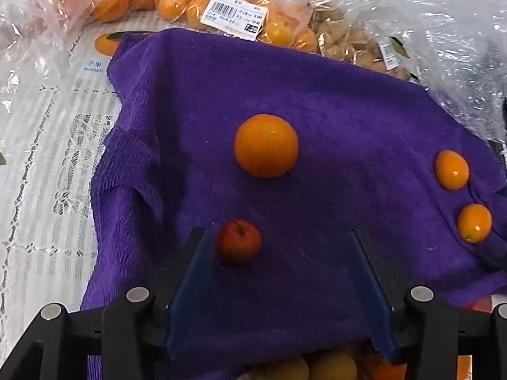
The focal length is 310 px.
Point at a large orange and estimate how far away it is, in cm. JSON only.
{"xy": [267, 146], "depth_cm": 18.0}
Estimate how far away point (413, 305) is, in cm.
6.9
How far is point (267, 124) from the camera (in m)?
0.185
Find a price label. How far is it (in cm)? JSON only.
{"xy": [237, 15], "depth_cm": 27.4}
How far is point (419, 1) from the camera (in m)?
0.292
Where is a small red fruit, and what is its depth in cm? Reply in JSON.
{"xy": [239, 240], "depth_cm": 14.8}
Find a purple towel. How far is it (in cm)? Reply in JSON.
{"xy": [335, 118], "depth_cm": 26.2}
